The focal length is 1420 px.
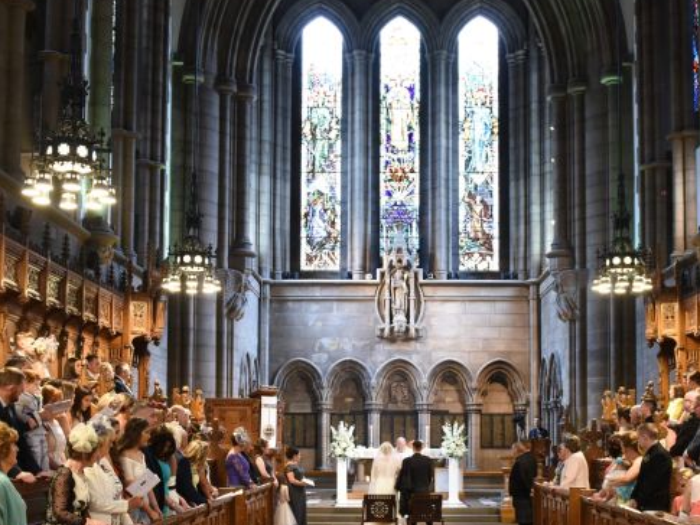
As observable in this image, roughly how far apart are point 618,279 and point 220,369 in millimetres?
10371

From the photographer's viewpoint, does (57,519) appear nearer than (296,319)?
Yes

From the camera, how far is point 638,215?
29.0m

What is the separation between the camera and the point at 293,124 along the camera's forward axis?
39372 mm

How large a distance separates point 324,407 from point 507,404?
484 centimetres

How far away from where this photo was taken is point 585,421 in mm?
31556

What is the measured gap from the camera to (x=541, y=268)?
37.0 meters

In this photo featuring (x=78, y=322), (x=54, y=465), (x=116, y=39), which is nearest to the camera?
(x=54, y=465)

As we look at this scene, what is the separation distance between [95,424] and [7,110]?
10462mm

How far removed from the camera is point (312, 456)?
122ft

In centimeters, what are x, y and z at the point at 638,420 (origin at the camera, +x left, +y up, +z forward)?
(-358, -196, 1759)

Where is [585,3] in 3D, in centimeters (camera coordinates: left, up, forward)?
(-548, 603, 3310)

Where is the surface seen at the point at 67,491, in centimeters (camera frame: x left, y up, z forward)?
(169, -137, 855)

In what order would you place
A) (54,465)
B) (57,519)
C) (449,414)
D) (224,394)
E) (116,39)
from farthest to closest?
(449,414) > (224,394) > (116,39) > (54,465) > (57,519)

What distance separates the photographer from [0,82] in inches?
754

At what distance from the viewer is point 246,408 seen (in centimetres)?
2587

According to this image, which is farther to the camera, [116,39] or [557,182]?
[557,182]

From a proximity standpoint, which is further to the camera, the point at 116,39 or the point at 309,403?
the point at 309,403

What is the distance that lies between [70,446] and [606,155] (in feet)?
79.7

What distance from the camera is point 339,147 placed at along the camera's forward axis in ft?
129

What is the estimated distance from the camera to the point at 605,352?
1205 inches

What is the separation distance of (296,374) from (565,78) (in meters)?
10.4

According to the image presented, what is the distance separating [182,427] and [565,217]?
788 inches
